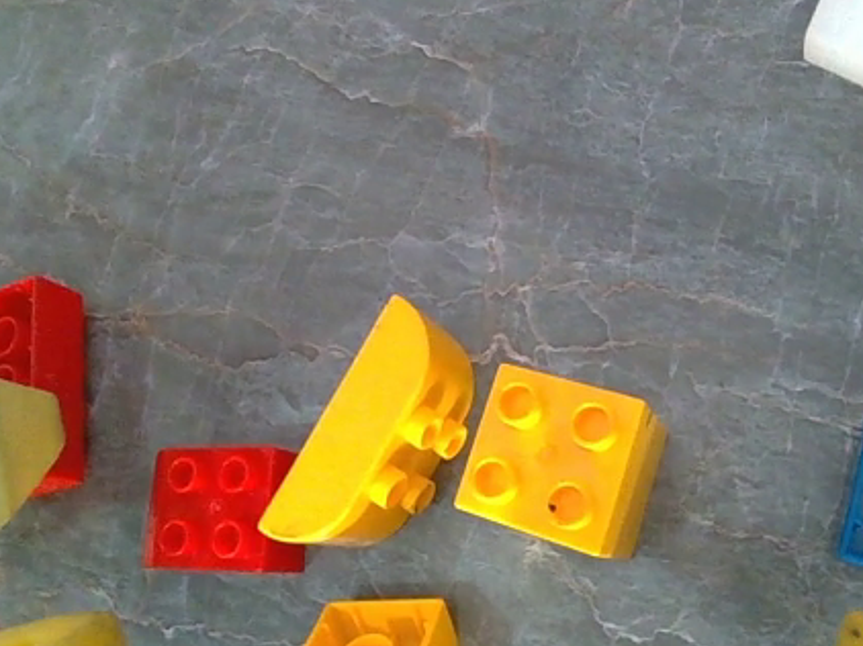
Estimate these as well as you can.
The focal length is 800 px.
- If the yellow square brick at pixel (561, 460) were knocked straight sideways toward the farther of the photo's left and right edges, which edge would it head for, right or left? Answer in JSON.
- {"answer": "left"}
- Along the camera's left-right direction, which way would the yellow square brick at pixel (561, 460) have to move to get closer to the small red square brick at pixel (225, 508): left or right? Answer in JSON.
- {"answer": "left"}
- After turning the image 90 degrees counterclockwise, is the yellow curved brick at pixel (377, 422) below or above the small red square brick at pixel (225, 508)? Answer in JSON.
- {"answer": "above"}
